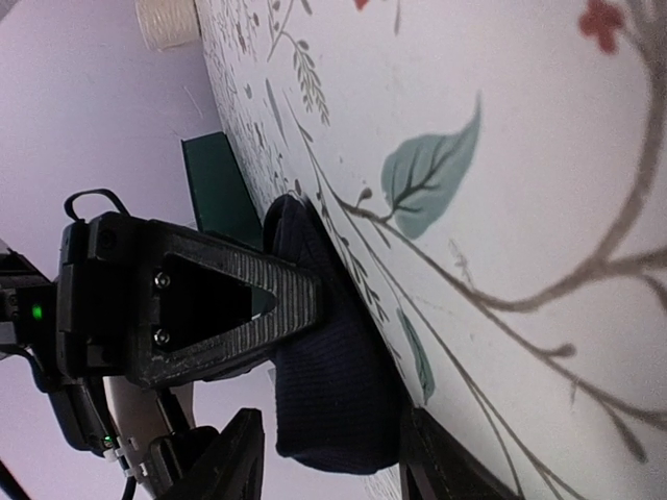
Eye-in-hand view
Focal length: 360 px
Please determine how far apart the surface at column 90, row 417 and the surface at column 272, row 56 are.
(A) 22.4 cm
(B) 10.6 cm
A
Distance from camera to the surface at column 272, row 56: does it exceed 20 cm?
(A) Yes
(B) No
B
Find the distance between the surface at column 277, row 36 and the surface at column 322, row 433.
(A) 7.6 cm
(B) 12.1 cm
B
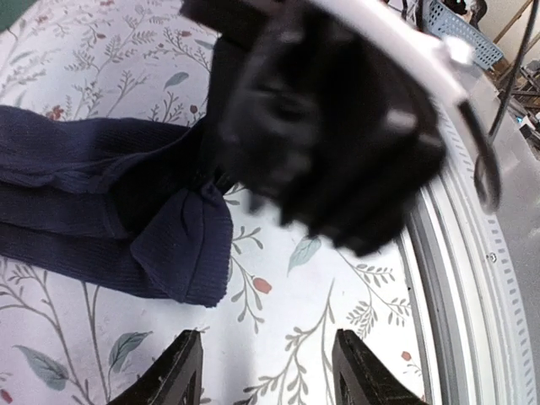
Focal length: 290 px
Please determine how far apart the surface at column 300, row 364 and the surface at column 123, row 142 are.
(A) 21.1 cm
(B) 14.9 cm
B
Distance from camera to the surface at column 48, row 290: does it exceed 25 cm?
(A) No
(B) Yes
A
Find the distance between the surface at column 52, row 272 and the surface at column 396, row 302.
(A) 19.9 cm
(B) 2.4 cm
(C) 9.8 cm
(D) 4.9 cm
A
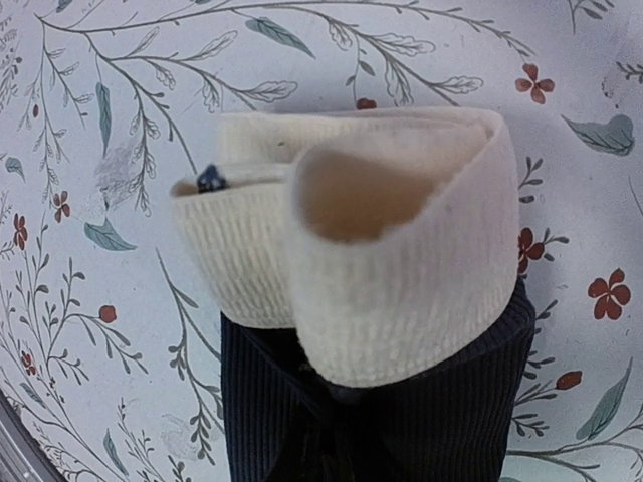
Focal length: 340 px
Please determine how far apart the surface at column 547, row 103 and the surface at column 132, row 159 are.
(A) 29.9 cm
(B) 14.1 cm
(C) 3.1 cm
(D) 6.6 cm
B
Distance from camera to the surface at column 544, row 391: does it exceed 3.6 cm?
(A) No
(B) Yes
B
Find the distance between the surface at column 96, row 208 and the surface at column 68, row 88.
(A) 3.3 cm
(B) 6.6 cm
B
